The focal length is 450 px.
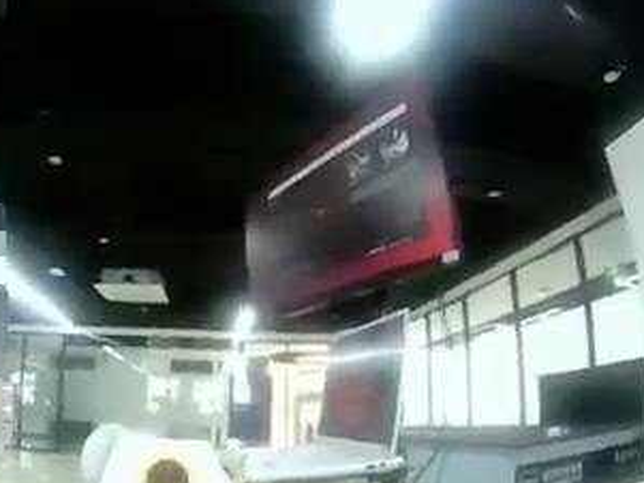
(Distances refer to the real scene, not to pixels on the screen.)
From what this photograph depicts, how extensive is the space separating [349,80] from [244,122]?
2.182 feet

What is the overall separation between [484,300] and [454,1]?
11.921 ft

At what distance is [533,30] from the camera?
84.42 inches

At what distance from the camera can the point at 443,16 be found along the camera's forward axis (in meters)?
2.089

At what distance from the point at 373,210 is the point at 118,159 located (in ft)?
7.796

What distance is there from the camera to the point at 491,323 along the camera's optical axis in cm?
476.9

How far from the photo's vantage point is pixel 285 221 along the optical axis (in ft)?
3.457

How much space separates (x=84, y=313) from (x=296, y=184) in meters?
4.101

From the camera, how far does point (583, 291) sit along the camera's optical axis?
3.648 metres

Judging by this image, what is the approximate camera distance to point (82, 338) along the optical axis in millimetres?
4099

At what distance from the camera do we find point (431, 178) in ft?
2.386

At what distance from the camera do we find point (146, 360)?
4217mm

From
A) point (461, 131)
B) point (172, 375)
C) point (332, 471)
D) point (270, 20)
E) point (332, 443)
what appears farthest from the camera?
point (172, 375)

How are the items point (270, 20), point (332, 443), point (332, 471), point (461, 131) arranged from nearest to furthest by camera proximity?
point (332, 471) < point (332, 443) < point (270, 20) < point (461, 131)

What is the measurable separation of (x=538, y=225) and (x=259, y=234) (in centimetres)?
360.1

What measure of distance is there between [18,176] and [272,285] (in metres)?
2.519

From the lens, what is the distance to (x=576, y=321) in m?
3.680

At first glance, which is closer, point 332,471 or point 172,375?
point 332,471

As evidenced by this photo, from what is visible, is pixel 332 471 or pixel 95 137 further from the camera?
pixel 95 137

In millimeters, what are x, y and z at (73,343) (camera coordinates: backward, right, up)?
(-4054, -2494, -992)

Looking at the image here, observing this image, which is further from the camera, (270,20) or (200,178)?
(200,178)

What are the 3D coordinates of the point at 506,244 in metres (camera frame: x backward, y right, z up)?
(-4.287, 1.828, 0.015)

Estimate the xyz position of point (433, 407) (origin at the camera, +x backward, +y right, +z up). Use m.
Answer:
(-5.109, 1.380, -1.919)
